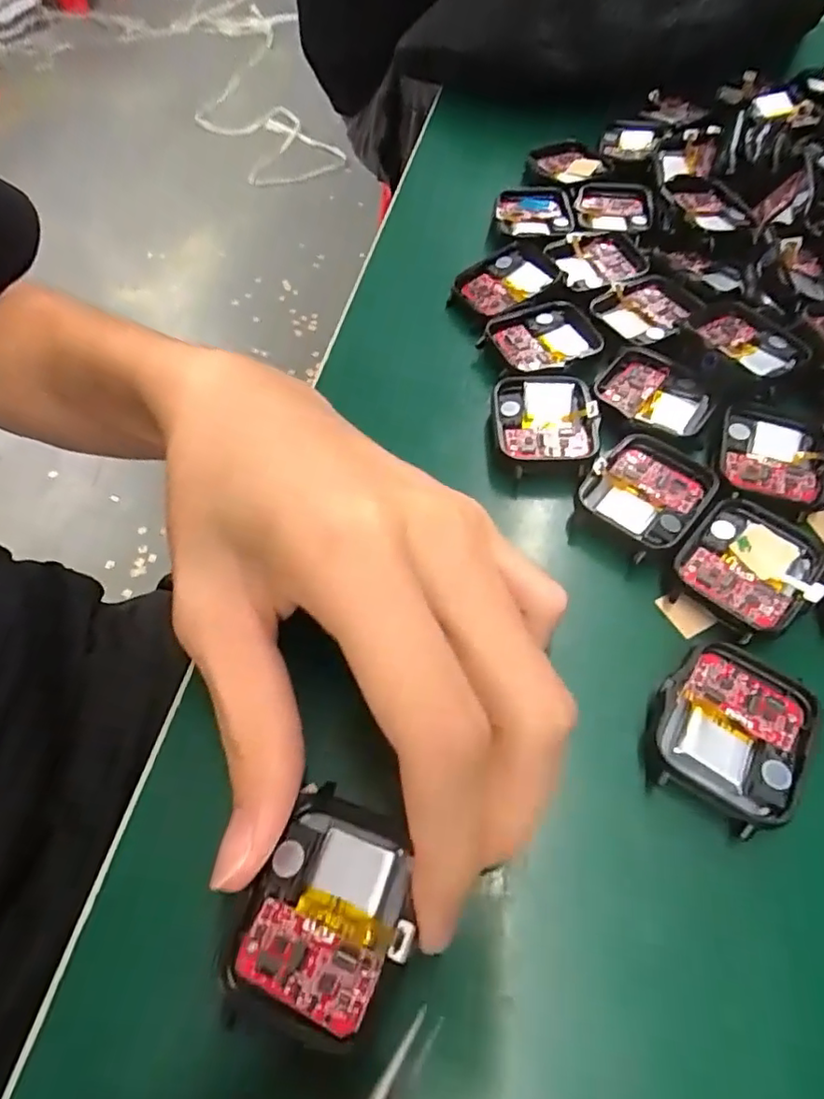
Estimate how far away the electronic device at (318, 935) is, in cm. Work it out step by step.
Opposite edges: (354, 803), (231, 1024)
Actual size ≈ 5.5 cm
Apparent size = sqrt((354 - 231)^2 + (1024 - 803)^2) = 253 px
Focal length ≈ 590 px
Distance = focal length * actual size / apparent size = 590 * 5.5 / 253 = 12.8 cm
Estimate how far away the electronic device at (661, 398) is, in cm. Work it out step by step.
Opposite edges: (608, 366), (705, 424)
Actual size ≈ 4.3 cm
Apparent size = sqrt((705 - 608)^2 + (424 - 366)^2) = 113 px
Distance = focal length * actual size / apparent size = 590 * 4.3 / 113 = 22.5 cm
